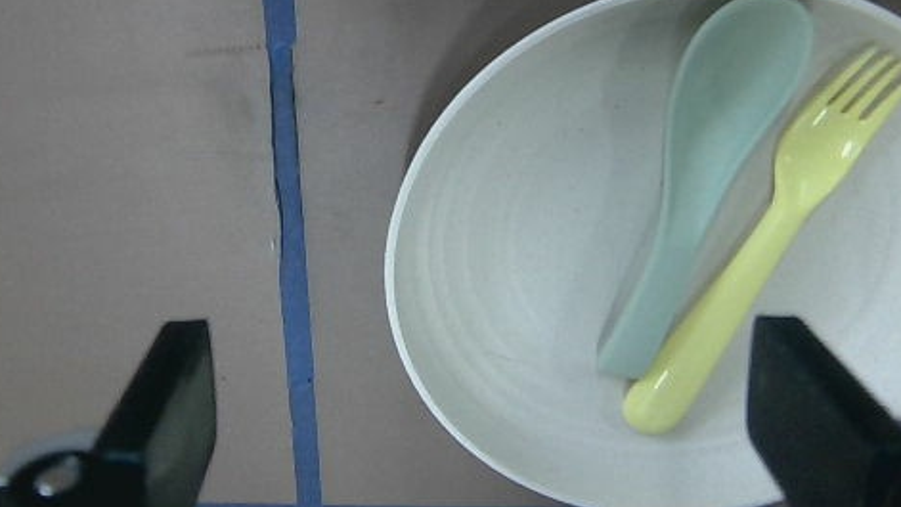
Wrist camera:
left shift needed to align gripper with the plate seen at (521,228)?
No
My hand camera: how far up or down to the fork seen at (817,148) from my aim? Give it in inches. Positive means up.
+0.2
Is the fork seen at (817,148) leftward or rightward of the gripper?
right
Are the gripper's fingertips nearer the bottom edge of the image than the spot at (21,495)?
No
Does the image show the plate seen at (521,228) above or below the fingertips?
Above
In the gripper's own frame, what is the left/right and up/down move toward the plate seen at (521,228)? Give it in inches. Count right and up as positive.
(+0.8, -1.0)
